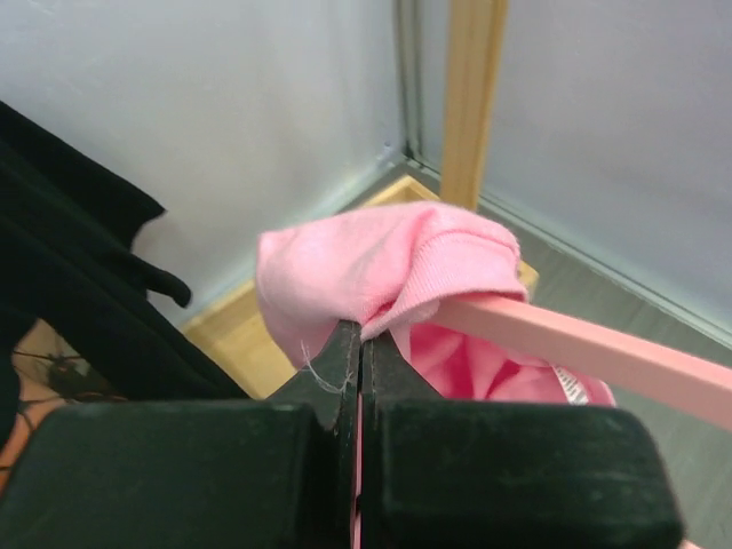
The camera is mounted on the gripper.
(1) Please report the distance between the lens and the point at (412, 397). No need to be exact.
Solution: ~8cm
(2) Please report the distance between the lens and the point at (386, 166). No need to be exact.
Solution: ~75cm
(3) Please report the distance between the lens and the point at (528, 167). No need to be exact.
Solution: ~63cm
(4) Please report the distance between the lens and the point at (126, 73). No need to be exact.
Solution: ~41cm
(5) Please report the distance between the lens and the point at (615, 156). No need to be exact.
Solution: ~52cm
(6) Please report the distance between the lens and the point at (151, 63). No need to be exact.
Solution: ~42cm
